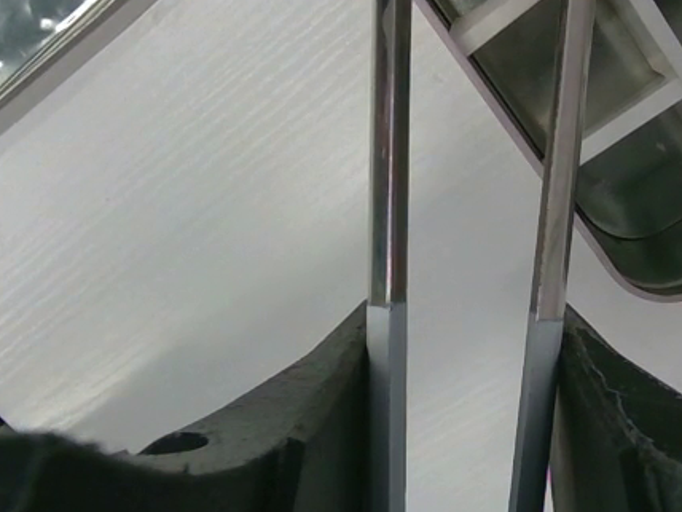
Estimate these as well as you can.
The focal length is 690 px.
Input: Work out how far the spot at (x=343, y=102) is from the camera's viewpoint. Tell me briefly.
Output: It's roughly 23.0 centimetres from the lens.
Input: The spot at (x=332, y=50) — depth? Tell me briefly.
Output: The spot at (x=332, y=50) sits about 22.5 centimetres away.
Input: Depth check: is the spot at (x=488, y=326) in front of the spot at (x=43, y=340) from the camera's point of view? (yes/no)
Output: yes
Input: Between the spot at (x=658, y=185) and the spot at (x=235, y=227), which is nearer the lens? Tell me briefly.
Output: The spot at (x=658, y=185) sits closer.
Input: Please tell me the depth of the spot at (x=526, y=118) as seen from the camera. Tell me briefly.
Output: It's 21.5 centimetres away.
Input: Give the 3D distance separating the spot at (x=658, y=185) and the spot at (x=343, y=102). Tell me briefly.
Output: Somewhere around 10.8 centimetres.
Input: Could you work out the distance between the spot at (x=332, y=50) and the spot at (x=235, y=227)? Tell me briefly.
Output: Approximately 7.2 centimetres.
Input: The spot at (x=526, y=118) to the spot at (x=488, y=326), how far? Tell me briefly.
Output: The distance is about 7.6 centimetres.
